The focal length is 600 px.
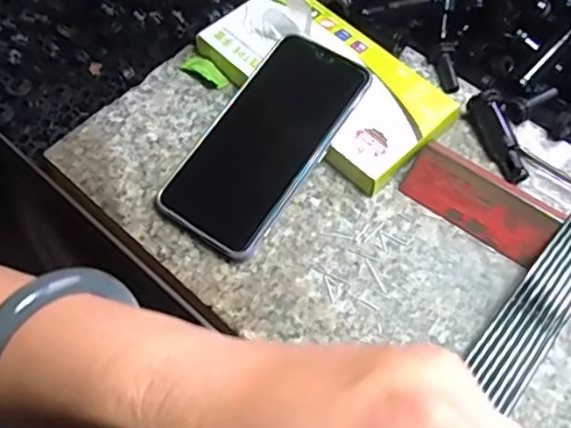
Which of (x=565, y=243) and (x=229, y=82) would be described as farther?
(x=229, y=82)

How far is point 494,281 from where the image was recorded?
381 millimetres

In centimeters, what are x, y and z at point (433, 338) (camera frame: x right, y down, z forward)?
(8.7, 7.2, 36.3)

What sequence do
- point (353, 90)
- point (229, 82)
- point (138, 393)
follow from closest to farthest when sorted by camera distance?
1. point (138, 393)
2. point (353, 90)
3. point (229, 82)

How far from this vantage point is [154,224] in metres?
0.390

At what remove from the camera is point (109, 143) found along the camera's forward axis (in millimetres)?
420

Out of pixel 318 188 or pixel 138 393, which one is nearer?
pixel 138 393

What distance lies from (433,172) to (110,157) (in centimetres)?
21.9

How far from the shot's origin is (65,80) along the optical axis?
467 millimetres

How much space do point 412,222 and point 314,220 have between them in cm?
6.3

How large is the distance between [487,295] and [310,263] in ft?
0.357

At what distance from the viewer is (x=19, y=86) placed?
44.7cm

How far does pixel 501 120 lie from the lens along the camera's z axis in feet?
1.392

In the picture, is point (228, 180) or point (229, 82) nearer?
point (228, 180)

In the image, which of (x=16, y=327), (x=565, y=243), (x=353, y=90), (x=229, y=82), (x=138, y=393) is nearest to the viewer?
(x=138, y=393)

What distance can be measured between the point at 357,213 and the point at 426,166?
0.055 meters

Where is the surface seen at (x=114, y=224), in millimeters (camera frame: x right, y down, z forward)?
(-112, 7, 392)

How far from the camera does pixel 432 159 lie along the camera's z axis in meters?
0.399

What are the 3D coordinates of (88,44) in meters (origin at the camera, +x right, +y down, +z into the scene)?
(-0.161, -0.139, 0.483)

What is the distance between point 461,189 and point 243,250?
0.146m

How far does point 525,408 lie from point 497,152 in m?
0.167

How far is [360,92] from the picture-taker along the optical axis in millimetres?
404

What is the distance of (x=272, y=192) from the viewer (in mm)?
380
